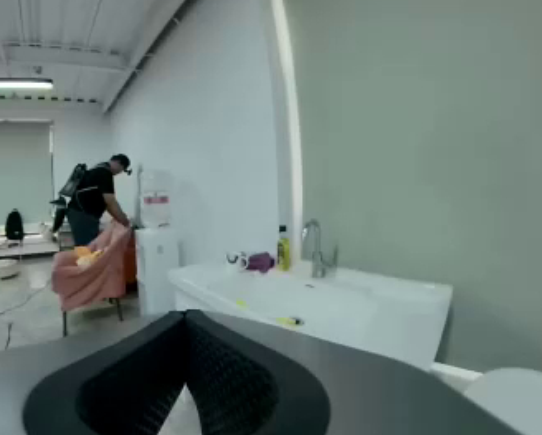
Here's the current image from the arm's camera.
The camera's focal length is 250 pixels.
Input: Are the camera and the cup at pixel (255,260) separated by more than 0.6 metres? Reply YES or NO.
Output: YES
Input: is the camera less than 0.68 metres away from the spot at pixel (288,96)
Reply YES or NO.
Output: NO
Input: What's the distance to the spot at pixel (364,242) from the camera position?
Output: 1.22 metres
Input: Is the distance from the camera to the spot at pixel (141,343) greater than the distance to the spot at pixel (346,136)? Reply YES or NO.
Output: NO
Input: What's the range from the camera to the spot at pixel (81,318)?
Output: 1.70 metres
